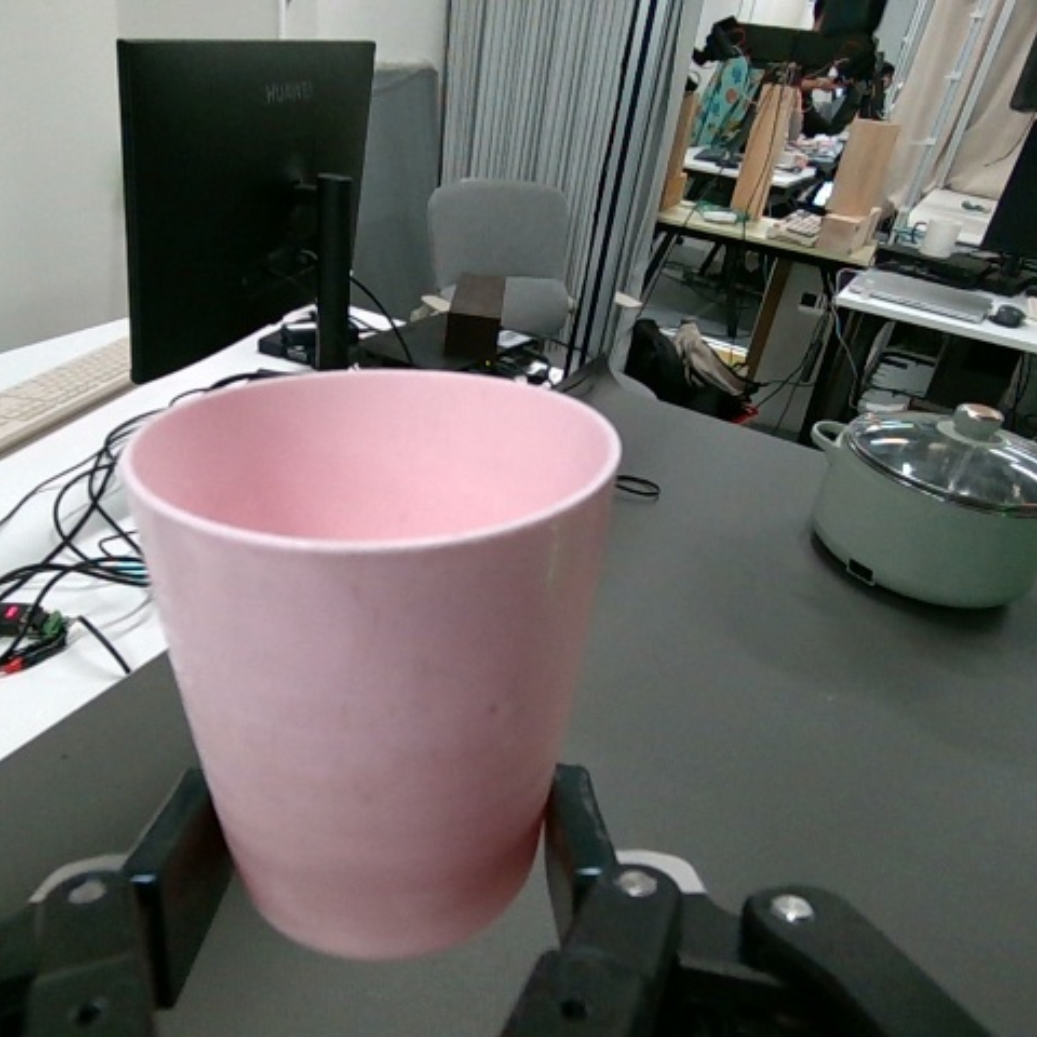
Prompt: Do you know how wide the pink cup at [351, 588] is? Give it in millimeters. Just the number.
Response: 52

